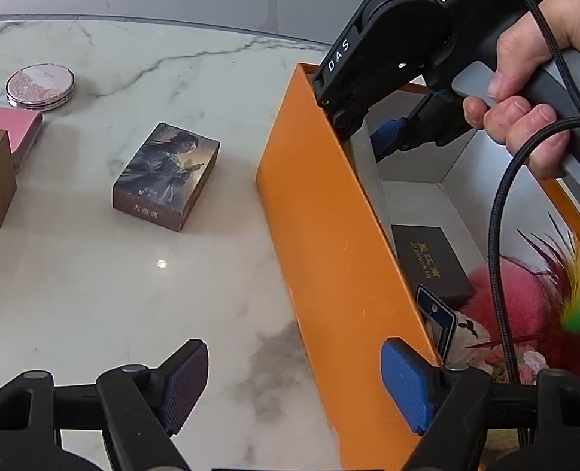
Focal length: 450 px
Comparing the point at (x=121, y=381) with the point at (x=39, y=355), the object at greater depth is the point at (x=39, y=355).
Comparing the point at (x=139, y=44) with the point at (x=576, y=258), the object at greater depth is the point at (x=139, y=44).
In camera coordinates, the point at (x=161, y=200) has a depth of 30 cm.
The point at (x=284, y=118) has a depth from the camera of 31 cm.
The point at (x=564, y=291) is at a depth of 27 cm.
